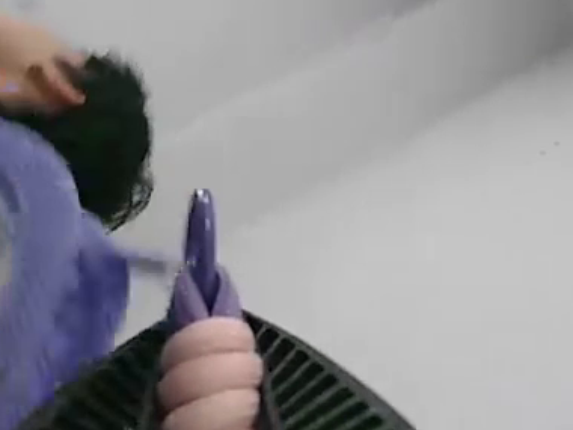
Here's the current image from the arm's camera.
Query: What depth would a depth sensor at the camera report for the spot at (407, 0)? Round it.
Result: Approximately 199 cm.
Query: How far does the spot at (552, 320) sit from the spot at (548, 219)? Round it.
Result: Approximately 26 cm.
Query: I need to know which is nearer the camera, the spot at (91, 44) or the spot at (548, 219).
Result: The spot at (548, 219).
